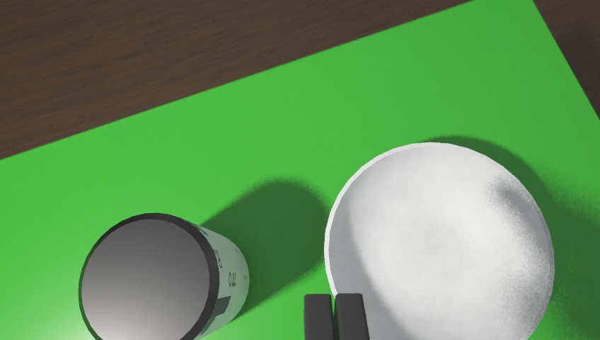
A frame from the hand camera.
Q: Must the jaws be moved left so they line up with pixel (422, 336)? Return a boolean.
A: false
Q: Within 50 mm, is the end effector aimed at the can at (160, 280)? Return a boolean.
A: false
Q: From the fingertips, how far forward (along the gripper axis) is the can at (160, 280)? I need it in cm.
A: about 6.9 cm
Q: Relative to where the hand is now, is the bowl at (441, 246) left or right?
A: right
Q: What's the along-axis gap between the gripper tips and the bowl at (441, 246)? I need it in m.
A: about 0.146 m
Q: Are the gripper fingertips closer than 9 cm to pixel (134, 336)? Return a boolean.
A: false
